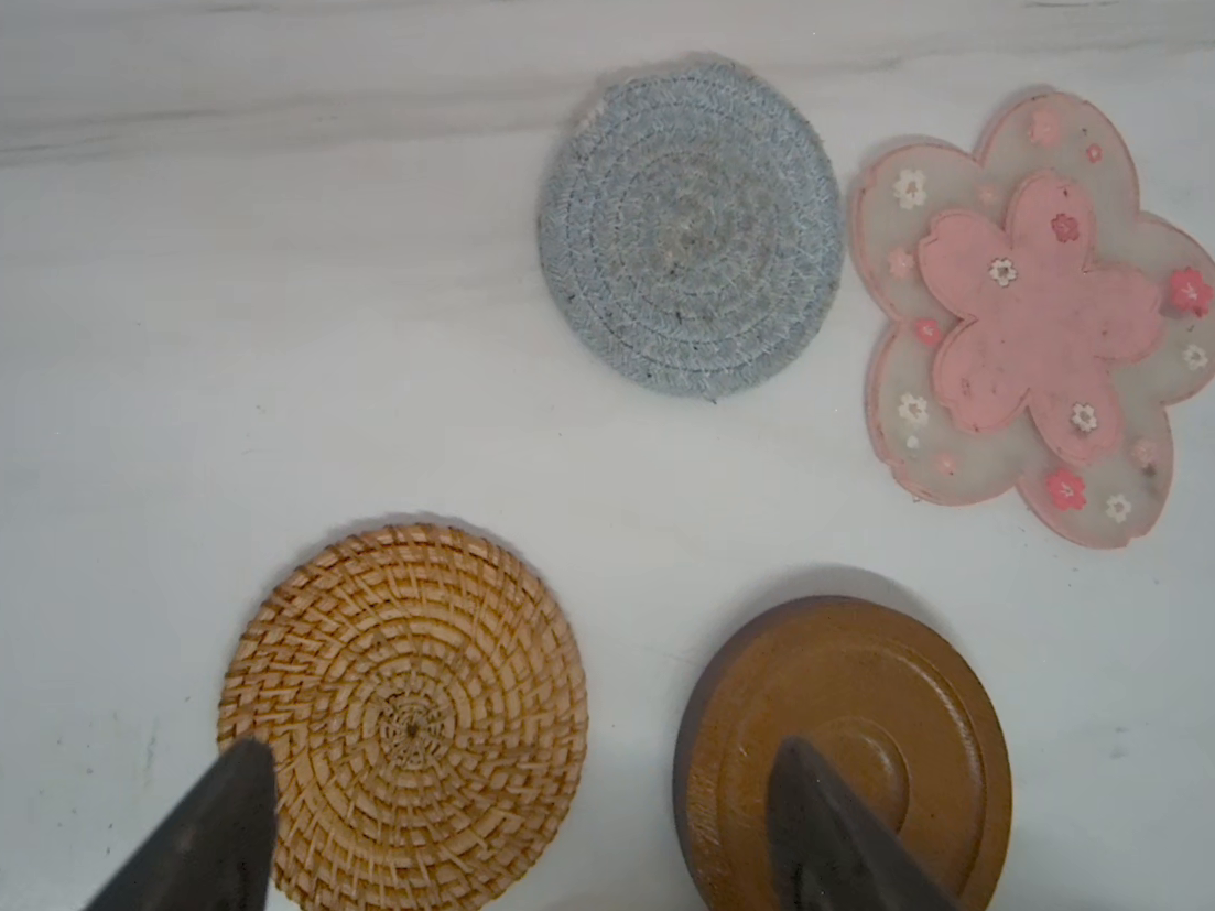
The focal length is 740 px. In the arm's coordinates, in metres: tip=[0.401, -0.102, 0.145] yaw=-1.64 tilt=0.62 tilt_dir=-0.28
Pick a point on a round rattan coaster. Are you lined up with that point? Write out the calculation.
Round rattan coaster: pixel (404, 678)
Spot straight below the gripper: (449, 613)
Gap right in the image ≈ -0.014 m
Gap up in the image ≈ -0.018 m
Image right, in the arm's axes = (cos(yaw), sin(yaw)) = (cos(-1.64), sin(-1.64)) = (-0.069, -0.998)
Image up, in the arm's axes = (-sin(yaw), cos(yaw)) = (0.998, -0.069)
Move = gap right * image right + gap up * image up = -0.014 * (-0.069, -0.998) + (-0.018) * (0.998, -0.069) = (-0.017, 0.015) m
Goal = tip + move = (0.401, -0.102) + (-0.017, 0.015) = (0.384, -0.087) m
Distance to move = sqrt((-0.017)^2 + 0.015^2) = 0.023 m
Lined up (within 0.02 m)? 0.023 >= 0.02, so no
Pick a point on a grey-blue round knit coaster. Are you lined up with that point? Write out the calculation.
Grey-blue round knit coaster: pixel (691, 205)
Spot straight below the gripper: (449, 613)
Gap right in the image ≈ 0.080 m
Gap up in the image ≈ 0.122 m
Image right, in the arm's axes = (cos(yaw), sin(yaw)) = (cos(-1.64), sin(-1.64)) = (-0.069, -0.998)
Image up, in the arm's axes = (-sin(yaw), cos(yaw)) = (0.998, -0.069)
Move = gap right * image right + gap up * image up = 0.080 * (-0.069, -0.998) + 0.122 * (0.998, -0.069) = (0.116, -0.088) m
Goal = tip + move = (0.401, -0.102) + (0.116, -0.088) = (0.517, -0.190) m
Distance to move = sqrt(0.116^2 + (-0.088)^2) = 0.146 m
Lined up (within 0.02 m)? 0.146 >= 0.02, so no
